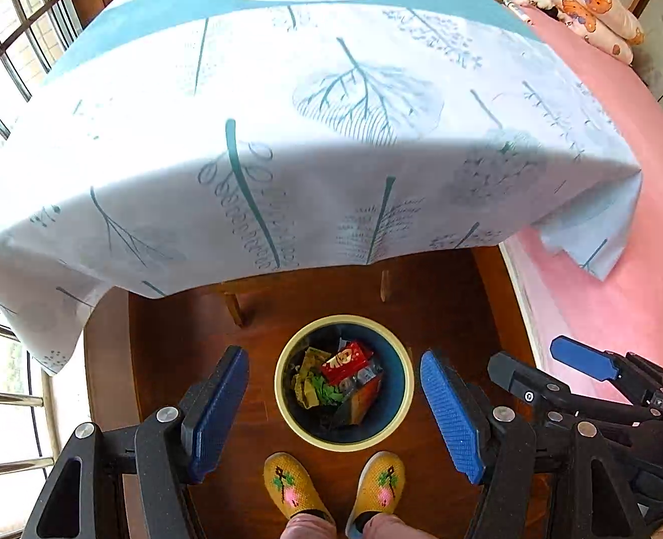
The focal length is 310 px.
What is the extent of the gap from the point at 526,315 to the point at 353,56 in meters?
0.555

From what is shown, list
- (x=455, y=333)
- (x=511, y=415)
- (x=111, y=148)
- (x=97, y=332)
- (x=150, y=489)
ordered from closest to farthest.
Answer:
1. (x=150, y=489)
2. (x=511, y=415)
3. (x=111, y=148)
4. (x=97, y=332)
5. (x=455, y=333)

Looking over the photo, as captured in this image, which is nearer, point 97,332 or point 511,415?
point 511,415

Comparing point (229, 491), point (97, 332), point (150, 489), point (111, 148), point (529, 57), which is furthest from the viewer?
point (229, 491)

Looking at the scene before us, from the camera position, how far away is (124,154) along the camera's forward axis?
0.146m

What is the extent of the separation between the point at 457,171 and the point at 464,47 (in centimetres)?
15.5

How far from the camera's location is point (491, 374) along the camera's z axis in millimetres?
150

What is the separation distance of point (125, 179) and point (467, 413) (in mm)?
191

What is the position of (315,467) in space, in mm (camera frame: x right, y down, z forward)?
(-40, 482, 646)

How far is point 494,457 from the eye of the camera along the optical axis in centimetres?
6.1

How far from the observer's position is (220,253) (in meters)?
0.229

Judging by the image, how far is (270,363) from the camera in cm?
73.2

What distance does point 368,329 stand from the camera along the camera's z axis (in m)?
0.545

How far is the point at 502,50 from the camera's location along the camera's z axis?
22.7cm

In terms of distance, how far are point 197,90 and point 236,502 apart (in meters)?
0.837

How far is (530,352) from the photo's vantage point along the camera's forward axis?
516 millimetres

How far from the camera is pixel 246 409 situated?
686 millimetres

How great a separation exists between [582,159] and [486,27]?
0.210 metres

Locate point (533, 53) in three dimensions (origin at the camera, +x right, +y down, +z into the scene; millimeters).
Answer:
(240, -260, 242)

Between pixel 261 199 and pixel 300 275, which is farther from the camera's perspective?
pixel 300 275

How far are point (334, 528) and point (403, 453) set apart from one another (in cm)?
27.1

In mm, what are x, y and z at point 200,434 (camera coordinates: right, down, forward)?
(-35, 44, 70)

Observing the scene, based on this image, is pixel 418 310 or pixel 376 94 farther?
pixel 418 310
